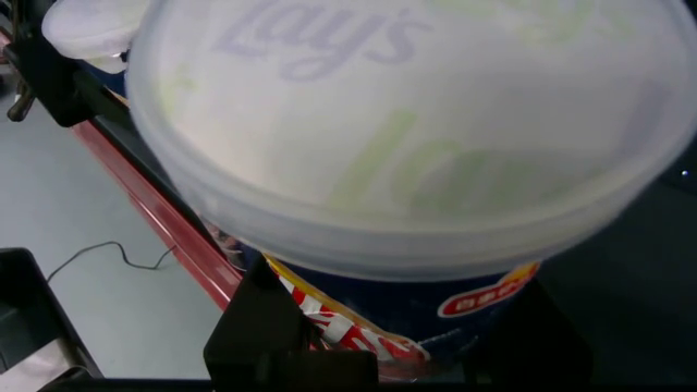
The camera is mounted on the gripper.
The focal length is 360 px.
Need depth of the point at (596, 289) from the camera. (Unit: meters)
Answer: 0.240
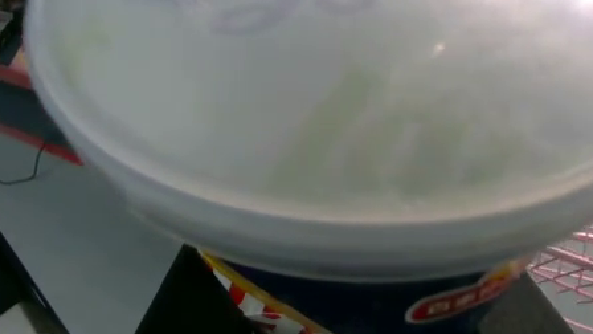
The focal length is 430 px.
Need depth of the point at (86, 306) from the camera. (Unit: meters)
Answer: 1.267
